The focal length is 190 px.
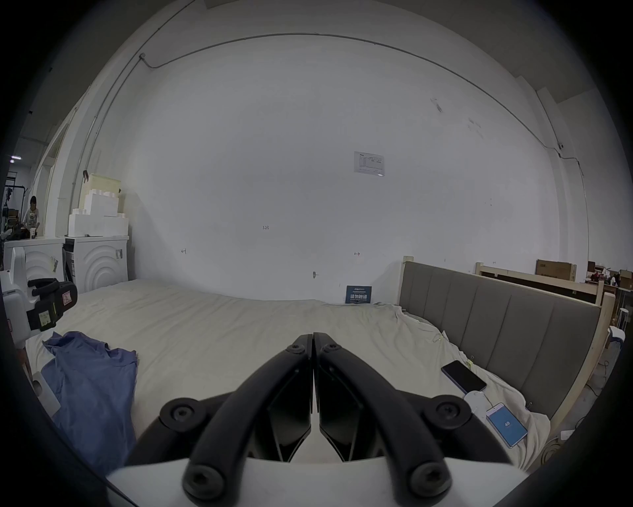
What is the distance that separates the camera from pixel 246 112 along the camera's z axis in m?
1.123

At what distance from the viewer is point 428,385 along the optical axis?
15.45 inches

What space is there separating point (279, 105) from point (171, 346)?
63.56 inches

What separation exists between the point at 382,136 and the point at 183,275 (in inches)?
72.14

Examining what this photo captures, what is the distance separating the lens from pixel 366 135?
3.866 feet

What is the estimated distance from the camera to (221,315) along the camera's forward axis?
80.4cm

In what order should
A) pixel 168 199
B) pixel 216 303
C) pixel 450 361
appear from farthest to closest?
pixel 168 199 > pixel 216 303 > pixel 450 361

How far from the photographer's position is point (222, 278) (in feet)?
3.925

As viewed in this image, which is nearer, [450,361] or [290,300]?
[450,361]

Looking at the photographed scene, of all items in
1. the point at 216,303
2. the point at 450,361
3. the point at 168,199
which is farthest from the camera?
the point at 168,199

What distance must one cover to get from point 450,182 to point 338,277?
1213 millimetres

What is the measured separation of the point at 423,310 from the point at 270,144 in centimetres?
141.3

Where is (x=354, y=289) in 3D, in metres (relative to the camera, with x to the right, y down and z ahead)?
(0.254, 0.240, 1.240)

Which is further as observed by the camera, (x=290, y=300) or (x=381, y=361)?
(x=290, y=300)

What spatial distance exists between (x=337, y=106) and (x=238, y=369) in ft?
5.506

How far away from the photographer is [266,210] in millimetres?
1186

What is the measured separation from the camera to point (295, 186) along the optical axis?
1185 millimetres

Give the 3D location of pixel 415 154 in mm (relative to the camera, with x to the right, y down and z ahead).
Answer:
(772, -777, 1197)

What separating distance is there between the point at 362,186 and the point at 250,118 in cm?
100.4

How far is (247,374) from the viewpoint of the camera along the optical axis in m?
0.440

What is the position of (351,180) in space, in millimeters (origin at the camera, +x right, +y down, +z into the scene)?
(238, -502, 1197)

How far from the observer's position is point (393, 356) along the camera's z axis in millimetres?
560

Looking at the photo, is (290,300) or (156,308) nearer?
(156,308)
